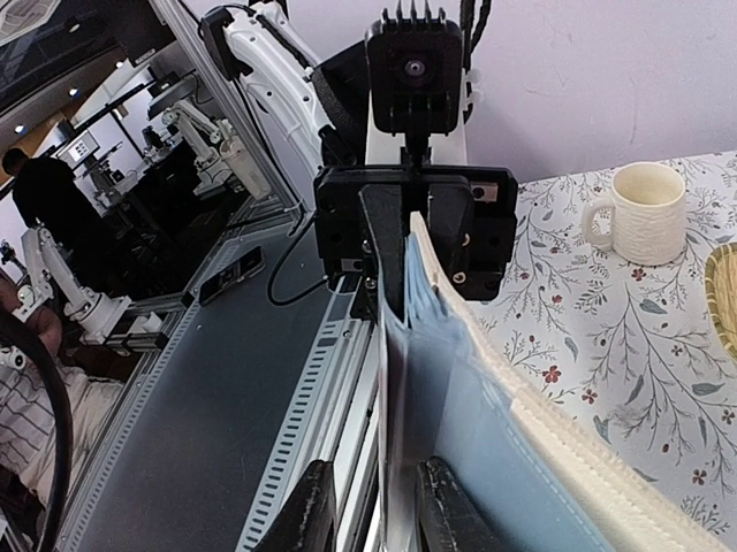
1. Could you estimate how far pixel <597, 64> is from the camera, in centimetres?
47.4 centimetres
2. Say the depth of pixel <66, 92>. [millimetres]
3527 millimetres
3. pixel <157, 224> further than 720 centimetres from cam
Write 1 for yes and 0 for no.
0
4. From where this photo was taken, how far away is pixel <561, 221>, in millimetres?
493 millimetres
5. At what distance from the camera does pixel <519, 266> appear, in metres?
0.470 metres
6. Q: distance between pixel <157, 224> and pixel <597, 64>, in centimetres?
350.6 centimetres
